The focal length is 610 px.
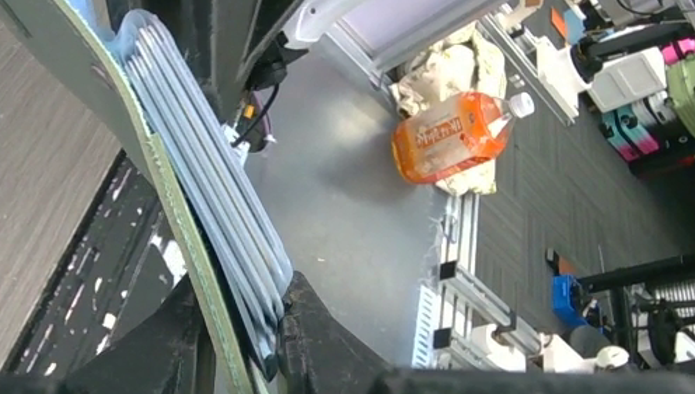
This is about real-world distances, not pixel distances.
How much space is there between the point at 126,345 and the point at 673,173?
668.0 cm

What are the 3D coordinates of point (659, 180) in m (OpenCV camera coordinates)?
(2.828, -0.152, 6.087)

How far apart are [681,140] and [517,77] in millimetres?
4323

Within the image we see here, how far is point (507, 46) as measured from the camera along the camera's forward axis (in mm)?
1454

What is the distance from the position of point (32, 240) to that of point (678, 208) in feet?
21.845

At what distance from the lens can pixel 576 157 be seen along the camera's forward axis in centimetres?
462.8

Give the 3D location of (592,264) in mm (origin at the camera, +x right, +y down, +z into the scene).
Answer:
(1540, 435, 4169)

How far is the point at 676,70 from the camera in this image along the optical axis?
5029 millimetres

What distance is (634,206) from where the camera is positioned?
526.7 centimetres

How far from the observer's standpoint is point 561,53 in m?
1.567

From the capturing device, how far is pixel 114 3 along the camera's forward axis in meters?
0.144

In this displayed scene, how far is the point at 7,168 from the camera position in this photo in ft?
1.571

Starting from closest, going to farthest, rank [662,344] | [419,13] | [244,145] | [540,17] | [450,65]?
[244,145] → [419,13] → [450,65] → [540,17] → [662,344]

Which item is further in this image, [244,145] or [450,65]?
[450,65]

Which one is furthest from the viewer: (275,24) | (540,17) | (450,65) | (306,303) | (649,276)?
(649,276)

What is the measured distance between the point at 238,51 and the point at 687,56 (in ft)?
18.795

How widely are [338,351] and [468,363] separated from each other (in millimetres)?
863

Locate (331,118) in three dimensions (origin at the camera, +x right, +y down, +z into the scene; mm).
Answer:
(-26, -110, 863)

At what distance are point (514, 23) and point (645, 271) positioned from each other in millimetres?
2843

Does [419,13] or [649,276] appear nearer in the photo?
[419,13]

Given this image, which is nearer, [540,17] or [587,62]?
[587,62]

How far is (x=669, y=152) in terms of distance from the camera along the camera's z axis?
522.6 centimetres

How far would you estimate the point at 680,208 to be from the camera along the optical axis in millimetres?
6286
